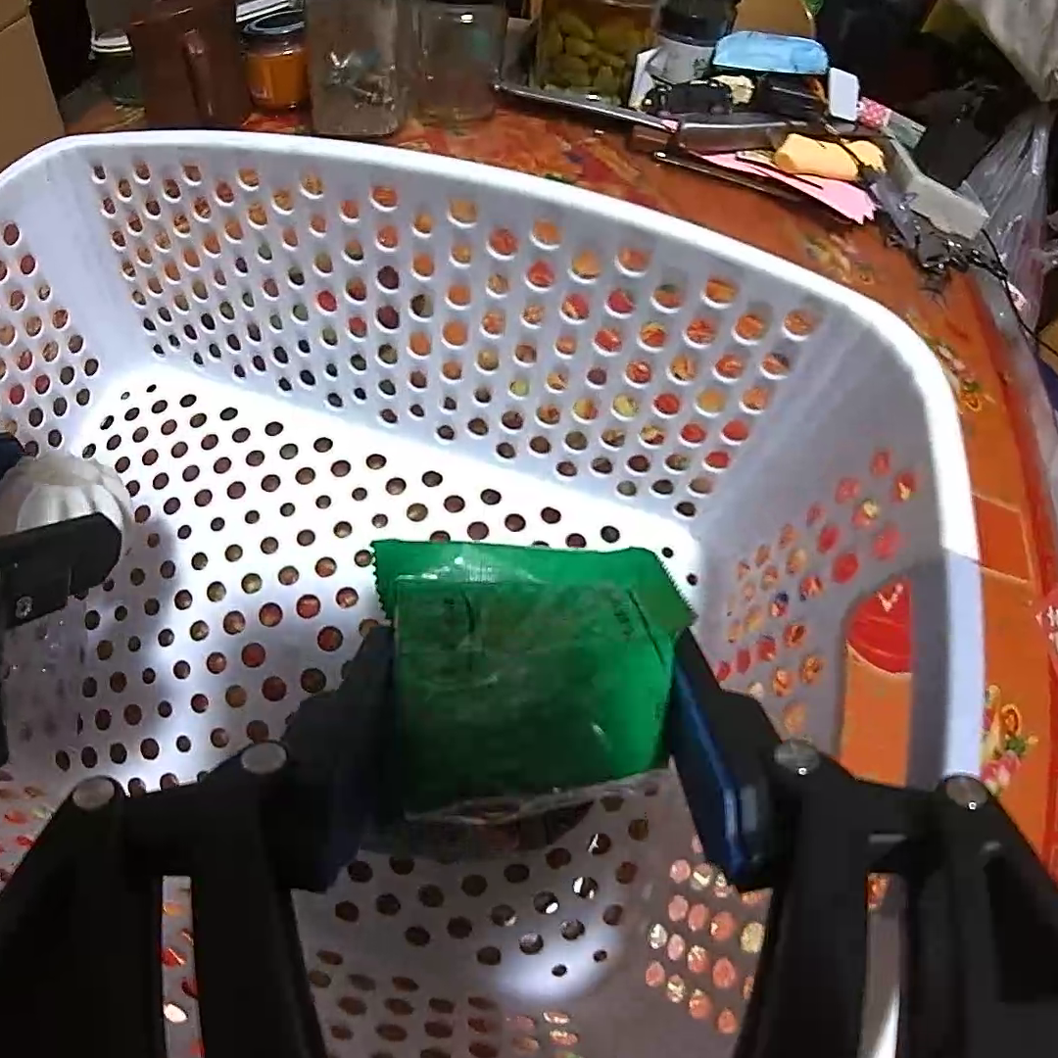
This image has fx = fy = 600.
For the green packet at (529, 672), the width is 51 mm.
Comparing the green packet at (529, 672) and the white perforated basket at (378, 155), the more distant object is the white perforated basket.
